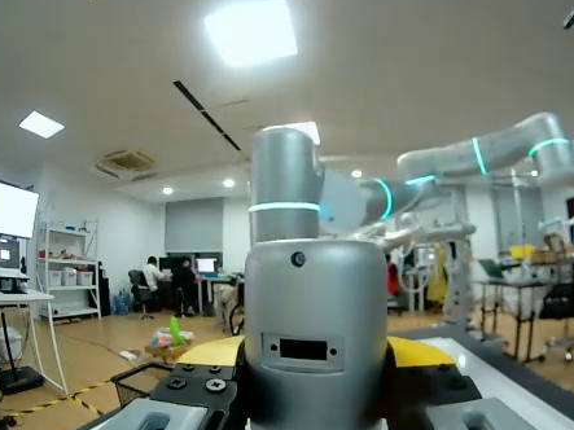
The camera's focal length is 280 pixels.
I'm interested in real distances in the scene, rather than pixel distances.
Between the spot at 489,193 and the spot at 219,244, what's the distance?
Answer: About 17.8 feet
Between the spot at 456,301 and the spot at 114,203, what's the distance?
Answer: About 18.6 feet
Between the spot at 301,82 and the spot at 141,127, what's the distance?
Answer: About 6.7 feet
